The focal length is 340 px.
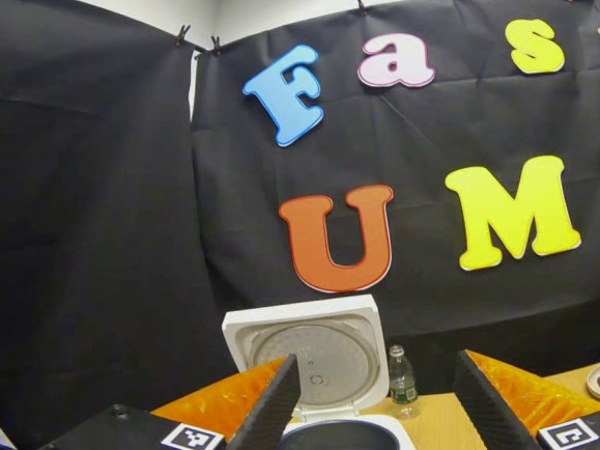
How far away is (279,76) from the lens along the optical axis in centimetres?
92.9

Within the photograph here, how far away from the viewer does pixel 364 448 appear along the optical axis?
1.398 ft

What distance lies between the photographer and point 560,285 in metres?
0.64

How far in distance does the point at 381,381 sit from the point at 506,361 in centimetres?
47.7

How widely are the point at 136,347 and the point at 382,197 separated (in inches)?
30.01

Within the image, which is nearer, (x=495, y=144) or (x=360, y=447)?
(x=360, y=447)

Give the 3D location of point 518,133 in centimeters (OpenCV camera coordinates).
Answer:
(55.3, -27.4, 68.7)

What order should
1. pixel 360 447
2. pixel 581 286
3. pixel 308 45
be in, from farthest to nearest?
1. pixel 308 45
2. pixel 581 286
3. pixel 360 447

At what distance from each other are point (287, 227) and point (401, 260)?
31.9 cm

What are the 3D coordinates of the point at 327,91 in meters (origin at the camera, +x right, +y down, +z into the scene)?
(0.063, -0.432, 0.880)

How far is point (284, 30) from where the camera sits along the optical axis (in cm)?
94.5

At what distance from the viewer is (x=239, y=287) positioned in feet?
3.01

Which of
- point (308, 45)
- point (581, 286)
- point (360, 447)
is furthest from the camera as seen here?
point (308, 45)

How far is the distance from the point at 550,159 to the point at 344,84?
62.2 cm

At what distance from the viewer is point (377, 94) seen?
0.83 metres

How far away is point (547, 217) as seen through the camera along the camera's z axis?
0.66 meters

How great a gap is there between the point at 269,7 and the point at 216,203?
114.1cm

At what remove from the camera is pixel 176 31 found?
3.063 ft

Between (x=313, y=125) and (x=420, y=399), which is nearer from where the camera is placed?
(x=420, y=399)

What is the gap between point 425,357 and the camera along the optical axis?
29.25 inches

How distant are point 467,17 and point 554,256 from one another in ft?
2.79

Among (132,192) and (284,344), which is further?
(132,192)

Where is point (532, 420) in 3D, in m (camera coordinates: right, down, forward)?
(0.066, 0.072, 0.067)
